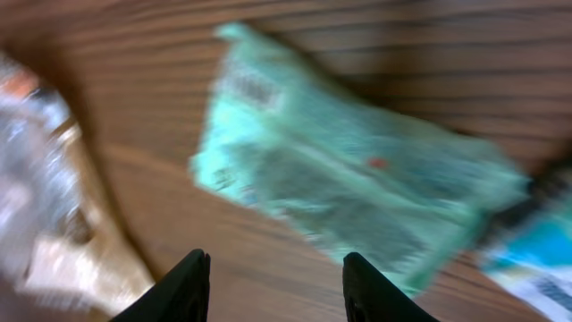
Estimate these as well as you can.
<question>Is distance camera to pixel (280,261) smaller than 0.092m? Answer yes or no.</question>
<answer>no</answer>
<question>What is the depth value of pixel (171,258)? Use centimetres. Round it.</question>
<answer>approximately 21cm</answer>
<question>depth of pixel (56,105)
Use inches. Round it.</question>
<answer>approximately 7in</answer>
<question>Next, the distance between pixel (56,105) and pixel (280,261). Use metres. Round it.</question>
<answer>approximately 0.16m</answer>
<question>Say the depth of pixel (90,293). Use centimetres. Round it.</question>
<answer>approximately 22cm</answer>
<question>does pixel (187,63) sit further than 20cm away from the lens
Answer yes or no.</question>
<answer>no</answer>
